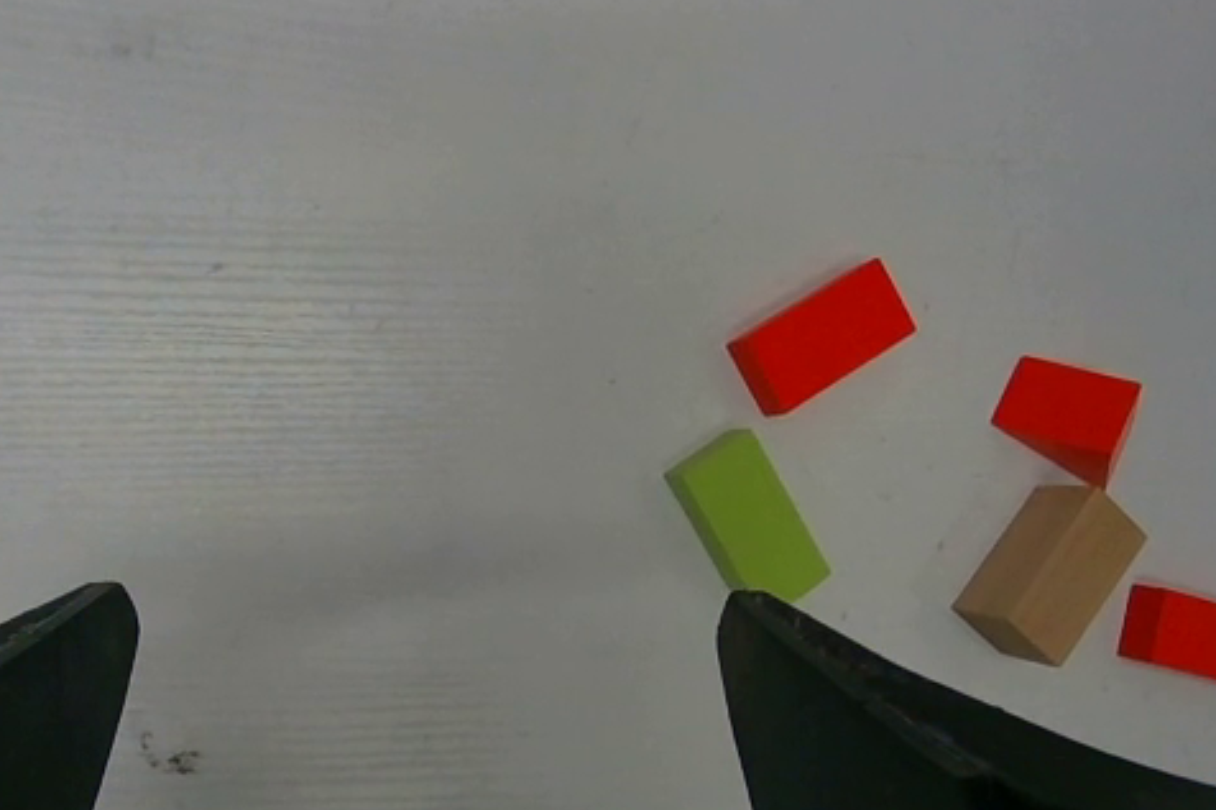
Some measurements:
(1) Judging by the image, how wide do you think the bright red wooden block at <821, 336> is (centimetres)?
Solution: 2.6 centimetres
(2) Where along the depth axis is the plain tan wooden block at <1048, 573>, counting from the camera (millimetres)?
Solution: 290 millimetres
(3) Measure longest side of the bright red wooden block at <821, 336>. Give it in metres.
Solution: 0.053 metres
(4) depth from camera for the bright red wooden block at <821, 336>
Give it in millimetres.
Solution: 284 millimetres
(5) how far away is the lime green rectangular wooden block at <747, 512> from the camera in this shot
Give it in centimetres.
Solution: 28.1 centimetres
